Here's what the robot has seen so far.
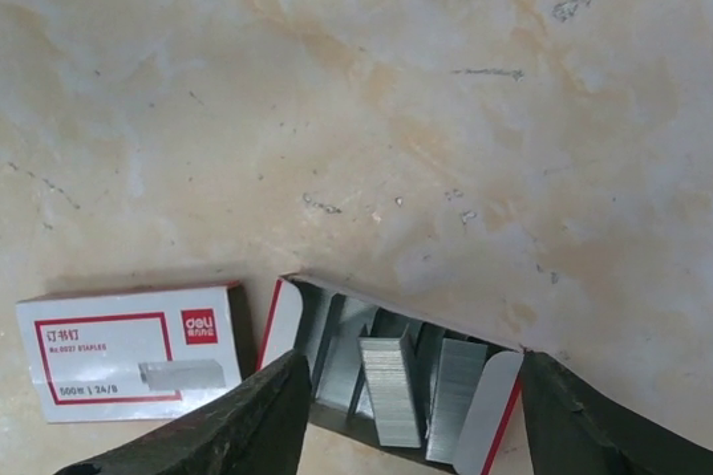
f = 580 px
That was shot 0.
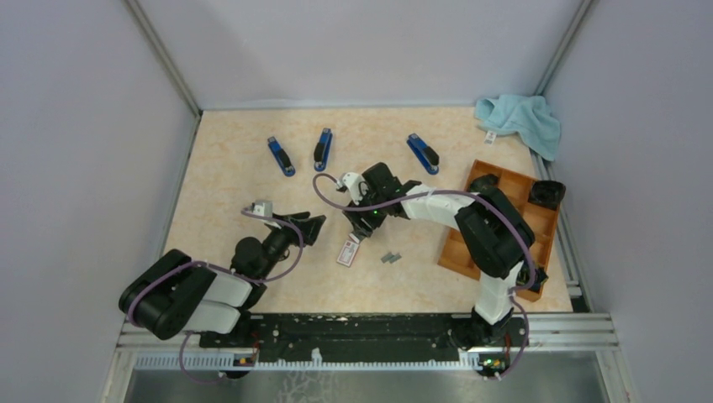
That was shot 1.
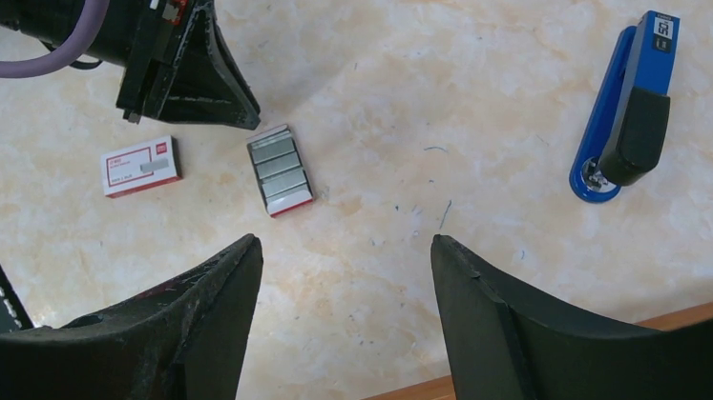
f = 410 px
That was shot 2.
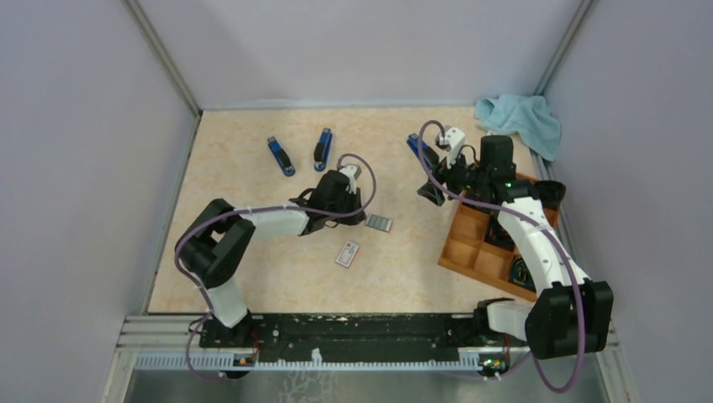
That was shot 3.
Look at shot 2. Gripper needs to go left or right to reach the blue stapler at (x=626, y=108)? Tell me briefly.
Going by the photo, right.
